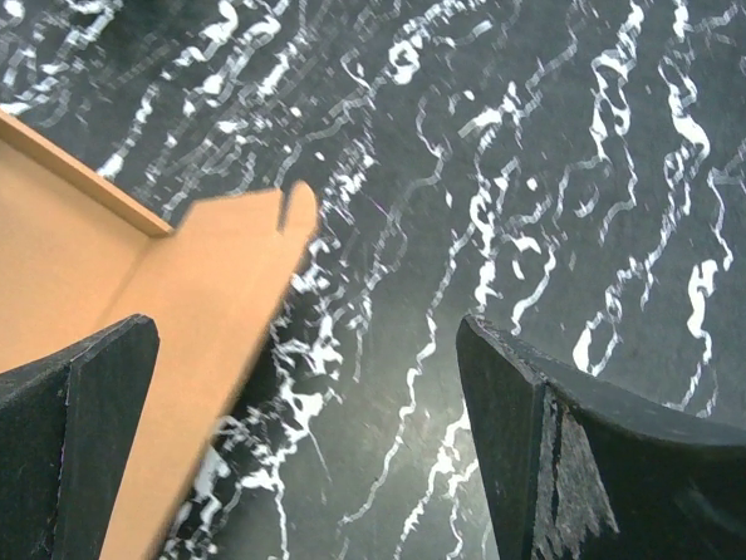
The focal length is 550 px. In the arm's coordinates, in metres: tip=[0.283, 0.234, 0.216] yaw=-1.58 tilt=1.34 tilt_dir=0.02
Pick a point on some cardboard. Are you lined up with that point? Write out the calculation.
Cardboard: pixel (39, 258)
Where the gripper would land if lowered straight down: (364, 439)
Offset right in the picture ≈ -0.196 m
Offset up in the picture ≈ 0.107 m
Picture right, in the arm's axes = (cos(yaw), sin(yaw)) = (cos(-1.58), sin(-1.58)) = (-0.009, -1.000)
Picture up, in the arm's axes = (-sin(yaw), cos(yaw)) = (1.000, -0.009)
Move = offset right × picture right + offset up × picture up = -0.196 × (-0.009, -1.000) + 0.107 × (1.000, -0.009) = (0.109, 0.195) m
Target = tip + move = (0.283, 0.234) + (0.109, 0.195) = (0.392, 0.429) m
Length of the move = √(0.109² + 0.195²) = 0.223 m
Lined up (within 0.02 m)? 0.223 ≥ 0.02, so no
